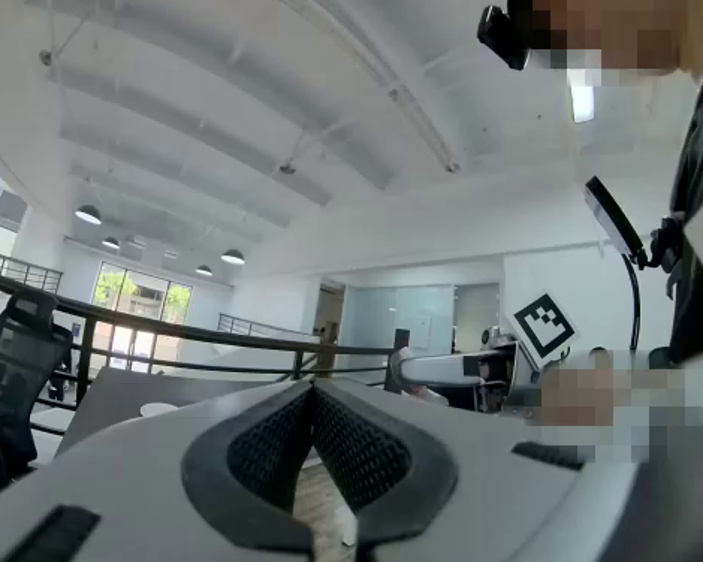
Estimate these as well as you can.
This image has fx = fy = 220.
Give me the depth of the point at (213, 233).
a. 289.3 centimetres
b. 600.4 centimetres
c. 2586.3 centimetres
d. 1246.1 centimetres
b. 600.4 centimetres
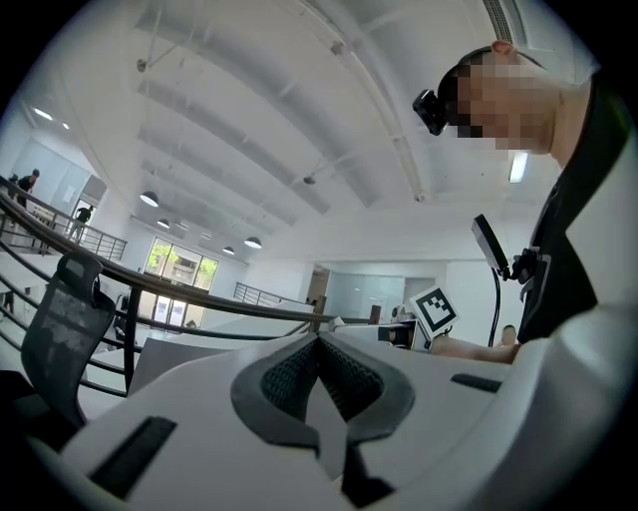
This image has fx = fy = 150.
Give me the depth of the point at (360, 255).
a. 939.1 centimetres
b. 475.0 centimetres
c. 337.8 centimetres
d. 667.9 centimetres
c. 337.8 centimetres
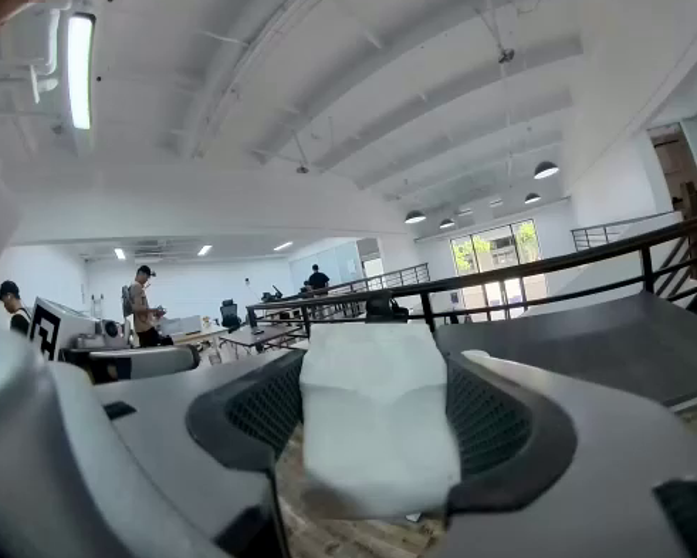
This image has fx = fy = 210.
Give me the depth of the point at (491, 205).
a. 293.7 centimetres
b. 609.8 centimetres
b. 609.8 centimetres
